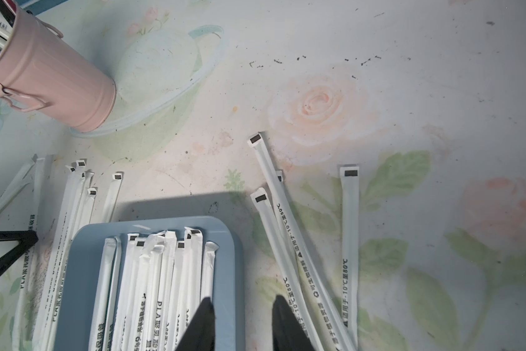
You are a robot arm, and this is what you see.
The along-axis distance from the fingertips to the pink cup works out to 0.20 m.
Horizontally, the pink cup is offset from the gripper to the left.
